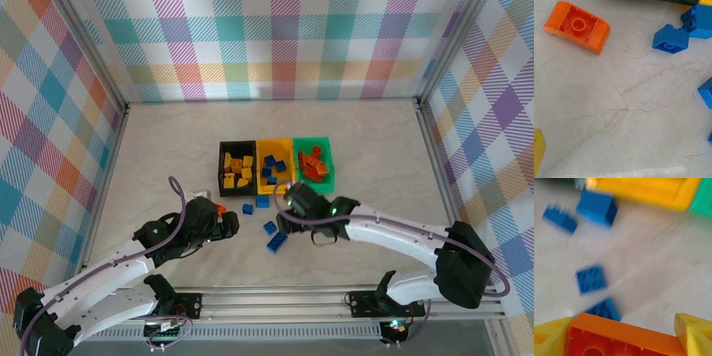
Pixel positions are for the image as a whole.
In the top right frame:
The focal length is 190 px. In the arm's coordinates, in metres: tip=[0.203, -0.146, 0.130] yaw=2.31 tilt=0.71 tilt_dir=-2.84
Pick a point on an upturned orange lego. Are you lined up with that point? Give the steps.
Upturned orange lego: at (577, 26)
Going straight down, the gripper lands at: (599, 119)
Offset right in the image ≈ -0.028 m
Offset up in the image ≈ 0.094 m
Image right, in the arm's axes = (cos(yaw), sin(yaw)) = (cos(2.31), sin(2.31)) = (-0.674, 0.739)
Image up, in the arm's axes = (-sin(yaw), cos(yaw)) = (-0.739, -0.674)
Move = offset right × image right + offset up × image up = -0.028 × (-0.674, 0.739) + 0.094 × (-0.739, -0.674) = (-0.051, -0.084) m
Goal = tip + move = (0.203, -0.146) + (-0.051, -0.084) = (0.152, -0.230) m
Length of the move = √((-0.051)² + (-0.084)²) = 0.098 m
Lined up (within 0.02 m)? 0.098 ≥ 0.02, so no
